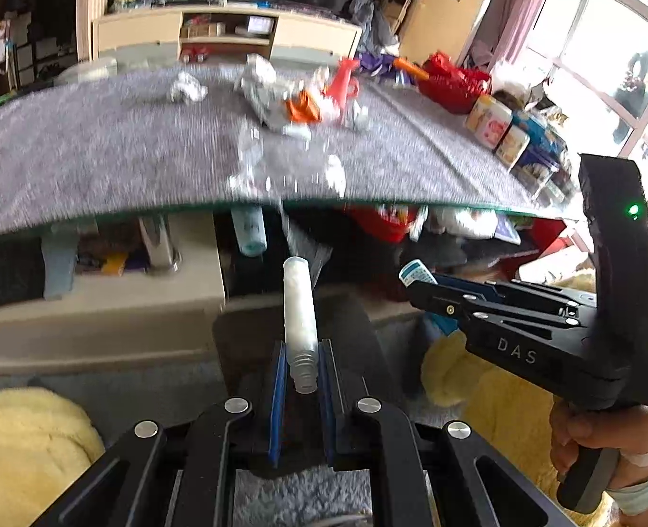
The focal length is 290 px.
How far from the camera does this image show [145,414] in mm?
382

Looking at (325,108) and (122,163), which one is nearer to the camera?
(122,163)

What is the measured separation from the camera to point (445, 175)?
13.66 inches

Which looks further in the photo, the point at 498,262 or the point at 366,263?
the point at 498,262

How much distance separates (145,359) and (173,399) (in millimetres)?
85

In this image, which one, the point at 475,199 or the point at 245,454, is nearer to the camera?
the point at 245,454

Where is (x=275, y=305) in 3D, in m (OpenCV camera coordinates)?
(-0.057, 0.049, 0.339)

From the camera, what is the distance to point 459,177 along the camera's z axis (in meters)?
0.357

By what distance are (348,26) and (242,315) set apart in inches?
66.23

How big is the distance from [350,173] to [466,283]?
6.11 inches

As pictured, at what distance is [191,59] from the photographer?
4.002ft

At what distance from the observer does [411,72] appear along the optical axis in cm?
56.3

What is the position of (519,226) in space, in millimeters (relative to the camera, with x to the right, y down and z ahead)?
(548, -108, 686)

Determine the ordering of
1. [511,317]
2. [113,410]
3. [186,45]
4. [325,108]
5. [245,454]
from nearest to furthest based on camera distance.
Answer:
[245,454] < [511,317] < [325,108] < [113,410] < [186,45]

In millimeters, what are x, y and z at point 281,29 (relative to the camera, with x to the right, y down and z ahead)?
(-195, -1236, 1172)

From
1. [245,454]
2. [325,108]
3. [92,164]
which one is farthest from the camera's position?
[325,108]

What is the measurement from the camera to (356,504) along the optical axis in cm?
38.8

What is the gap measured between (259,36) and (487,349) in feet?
5.765

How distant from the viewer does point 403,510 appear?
40 mm

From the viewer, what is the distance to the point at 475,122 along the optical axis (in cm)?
55.4

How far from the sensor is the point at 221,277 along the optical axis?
0.354 metres

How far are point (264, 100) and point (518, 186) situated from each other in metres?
0.457

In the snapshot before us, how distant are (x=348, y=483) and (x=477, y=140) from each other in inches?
28.61
